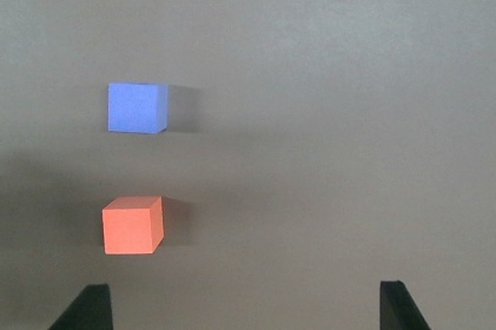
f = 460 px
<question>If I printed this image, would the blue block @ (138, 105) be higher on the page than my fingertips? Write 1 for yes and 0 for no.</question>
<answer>1.</answer>
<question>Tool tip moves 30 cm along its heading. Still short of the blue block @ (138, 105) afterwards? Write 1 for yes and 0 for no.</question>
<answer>1</answer>
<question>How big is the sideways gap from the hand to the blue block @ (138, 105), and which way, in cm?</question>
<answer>Left 15.3 cm.</answer>
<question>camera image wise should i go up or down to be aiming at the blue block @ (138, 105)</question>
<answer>Up.</answer>
